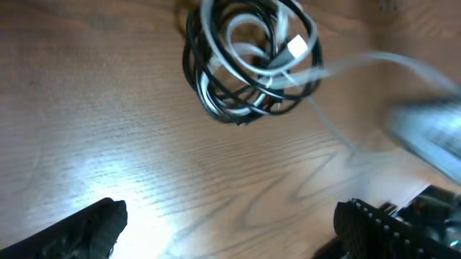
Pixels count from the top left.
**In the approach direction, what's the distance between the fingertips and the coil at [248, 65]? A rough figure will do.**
15 centimeters

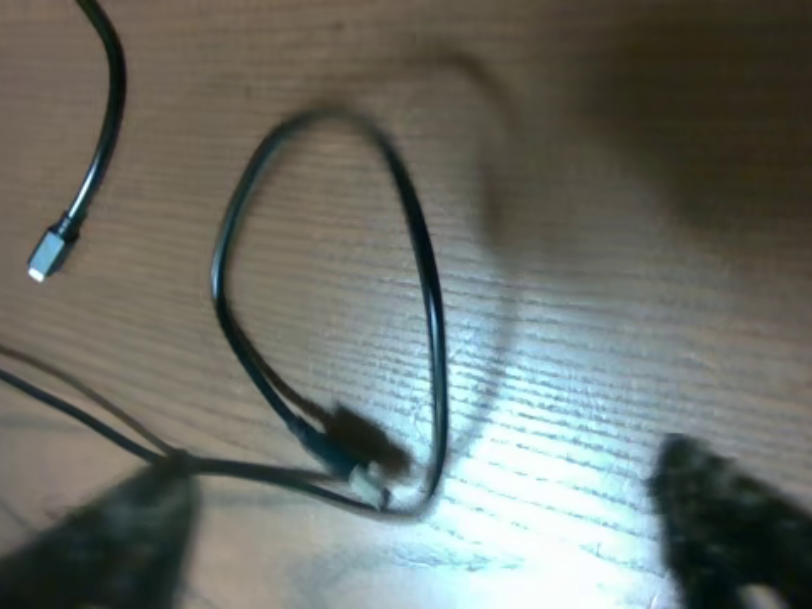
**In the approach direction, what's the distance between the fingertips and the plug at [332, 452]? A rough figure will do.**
8 centimeters

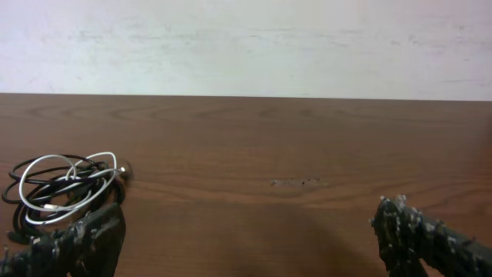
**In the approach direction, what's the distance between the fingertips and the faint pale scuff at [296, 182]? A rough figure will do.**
22 centimeters

